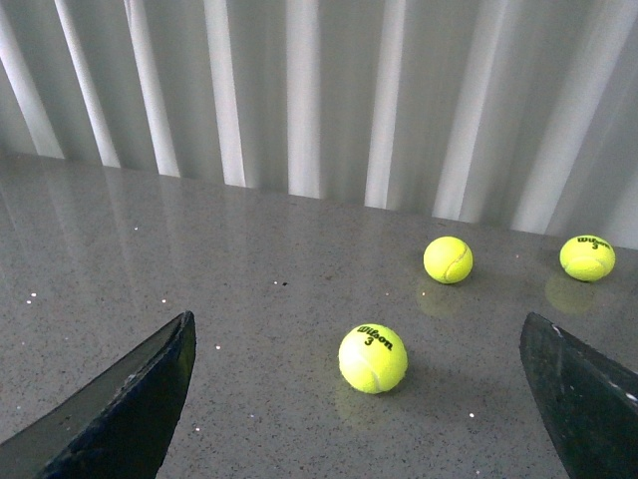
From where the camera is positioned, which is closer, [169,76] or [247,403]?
[247,403]

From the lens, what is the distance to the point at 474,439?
0.365 m

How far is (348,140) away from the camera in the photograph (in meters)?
0.710

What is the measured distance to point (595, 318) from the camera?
1.705ft

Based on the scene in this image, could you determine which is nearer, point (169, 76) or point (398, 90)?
point (398, 90)

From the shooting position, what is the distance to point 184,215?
2.323ft

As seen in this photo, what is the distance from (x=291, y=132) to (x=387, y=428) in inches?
21.04

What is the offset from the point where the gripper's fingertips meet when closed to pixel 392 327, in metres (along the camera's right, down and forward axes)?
(0.081, 0.079, 0.384)

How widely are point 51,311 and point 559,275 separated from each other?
0.705m

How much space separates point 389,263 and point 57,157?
2.711 feet

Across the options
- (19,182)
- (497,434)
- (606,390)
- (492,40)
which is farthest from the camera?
(19,182)

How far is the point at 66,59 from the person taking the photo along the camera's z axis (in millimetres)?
778

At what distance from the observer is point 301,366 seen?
0.428 m

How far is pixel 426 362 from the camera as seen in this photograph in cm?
44.0

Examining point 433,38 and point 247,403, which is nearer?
point 247,403

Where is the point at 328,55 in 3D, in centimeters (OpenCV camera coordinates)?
(1.6, -30.7, 64.1)

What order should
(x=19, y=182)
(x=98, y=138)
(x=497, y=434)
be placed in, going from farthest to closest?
(x=98, y=138), (x=19, y=182), (x=497, y=434)

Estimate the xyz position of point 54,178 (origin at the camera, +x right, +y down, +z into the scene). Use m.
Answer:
(-0.551, -0.140, 0.823)

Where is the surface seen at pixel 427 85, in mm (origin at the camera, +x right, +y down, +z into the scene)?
(172, -253, 626)

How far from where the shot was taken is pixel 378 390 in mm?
383

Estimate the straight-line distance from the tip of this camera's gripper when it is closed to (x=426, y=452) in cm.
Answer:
31.0

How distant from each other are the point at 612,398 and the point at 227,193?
0.773 m

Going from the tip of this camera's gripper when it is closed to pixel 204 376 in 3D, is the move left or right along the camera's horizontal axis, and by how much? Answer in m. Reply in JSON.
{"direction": "left", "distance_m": 0.127}

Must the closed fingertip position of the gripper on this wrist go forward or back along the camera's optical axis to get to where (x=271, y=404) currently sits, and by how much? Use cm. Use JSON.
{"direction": "forward", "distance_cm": 28.5}

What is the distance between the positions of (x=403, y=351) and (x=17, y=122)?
3.294 ft

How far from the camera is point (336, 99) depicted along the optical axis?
675mm

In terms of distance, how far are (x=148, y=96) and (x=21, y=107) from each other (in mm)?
348
